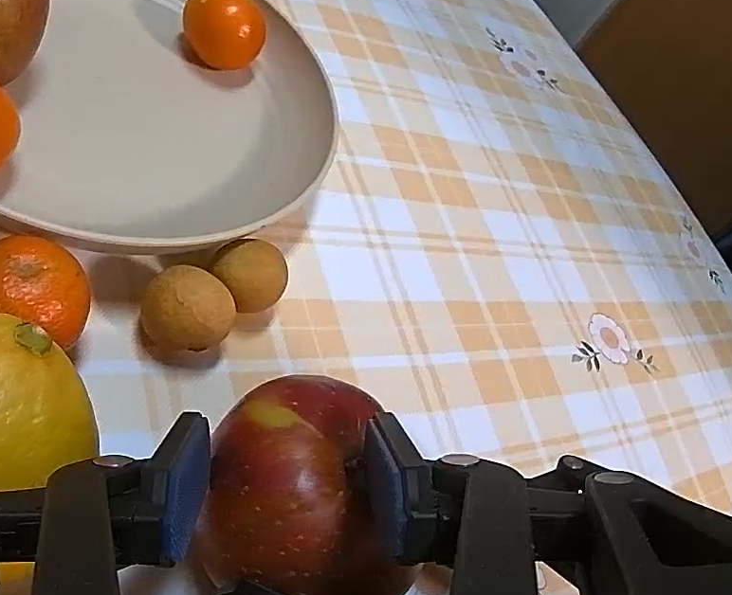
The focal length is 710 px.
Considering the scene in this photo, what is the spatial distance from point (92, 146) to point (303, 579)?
18.0 centimetres

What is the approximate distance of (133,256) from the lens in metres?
0.234

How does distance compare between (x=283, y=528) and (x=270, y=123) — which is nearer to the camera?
(x=283, y=528)

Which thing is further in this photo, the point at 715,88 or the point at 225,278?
the point at 715,88

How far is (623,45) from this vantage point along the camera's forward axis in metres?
0.807

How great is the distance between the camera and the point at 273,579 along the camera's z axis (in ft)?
0.468

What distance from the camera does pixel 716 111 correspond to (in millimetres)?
795

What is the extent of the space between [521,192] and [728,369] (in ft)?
0.584

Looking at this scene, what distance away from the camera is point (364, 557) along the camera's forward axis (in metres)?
0.145

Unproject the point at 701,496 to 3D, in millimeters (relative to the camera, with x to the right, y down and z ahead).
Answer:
(173, 102, 324)

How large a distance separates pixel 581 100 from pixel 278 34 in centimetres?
28.6

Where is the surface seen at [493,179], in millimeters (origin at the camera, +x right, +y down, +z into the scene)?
(70, -63, 378)

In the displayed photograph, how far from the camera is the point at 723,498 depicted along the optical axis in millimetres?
333

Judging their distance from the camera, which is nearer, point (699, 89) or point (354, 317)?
point (354, 317)

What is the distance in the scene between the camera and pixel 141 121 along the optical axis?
266 mm

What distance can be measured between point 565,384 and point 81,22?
27.1 cm

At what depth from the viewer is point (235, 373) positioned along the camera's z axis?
0.231 meters

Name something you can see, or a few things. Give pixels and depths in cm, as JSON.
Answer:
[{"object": "plate", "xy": [204, 153], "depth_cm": 27.3}, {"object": "checked tablecloth", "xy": [488, 239], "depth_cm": 34.5}]
